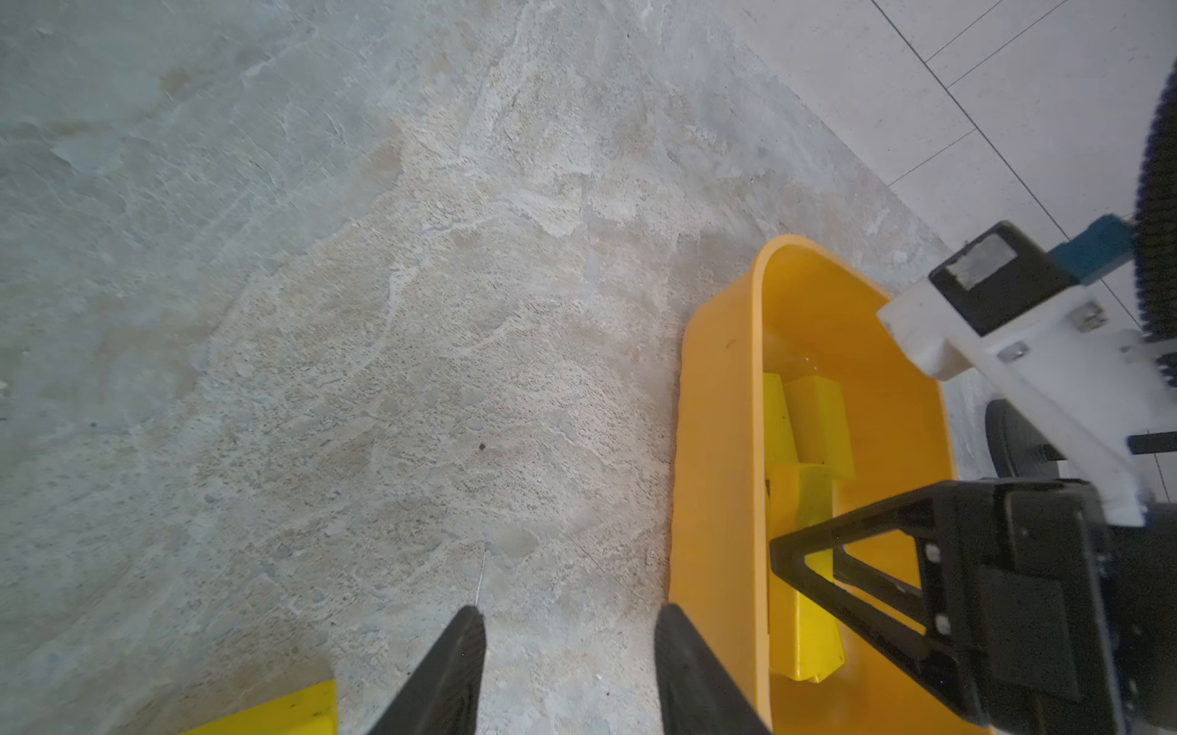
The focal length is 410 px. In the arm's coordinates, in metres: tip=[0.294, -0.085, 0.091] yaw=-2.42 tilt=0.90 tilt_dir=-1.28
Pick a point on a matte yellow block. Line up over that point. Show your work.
Matte yellow block: pixel (778, 427)
Where the gripper would land: (476, 581)
Error right in the picture: about 0.165 m
Error up in the picture: about 0.071 m
Picture right, in the arm's axes = (cos(yaw), sin(yaw)) = (cos(-2.42), sin(-2.42)) = (-0.751, -0.661)
Picture up, in the arm's axes = (-sin(yaw), cos(yaw)) = (0.661, -0.751)
Move = error right * picture right + error up * picture up = 0.165 * (-0.751, -0.661) + 0.071 * (0.661, -0.751) = (-0.077, -0.162) m
Target = tip + move = (0.294, -0.085) + (-0.077, -0.162) = (0.217, -0.247) m
Distance to move = sqrt((-0.077)^2 + (-0.162)^2) = 0.179 m
Lined up to begin with (within 0.02 m)? 0.179 >= 0.02, so no
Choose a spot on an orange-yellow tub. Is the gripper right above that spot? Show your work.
Orange-yellow tub: pixel (791, 323)
Where the gripper would land: (476, 581)
Error right in the picture: about 0.192 m
Error up in the picture: about 0.140 m
Picture right, in the arm's axes = (cos(yaw), sin(yaw)) = (cos(-2.42), sin(-2.42)) = (-0.751, -0.661)
Picture up, in the arm's axes = (-sin(yaw), cos(yaw)) = (0.661, -0.751)
Move = error right * picture right + error up * picture up = 0.192 * (-0.751, -0.661) + 0.140 * (0.661, -0.751) = (-0.052, -0.232) m
Target = tip + move = (0.294, -0.085) + (-0.052, -0.232) = (0.242, -0.317) m
Distance to move = sqrt((-0.052)^2 + (-0.232)^2) = 0.238 m
Lined up (within 0.02 m)? 0.238 >= 0.02, so no
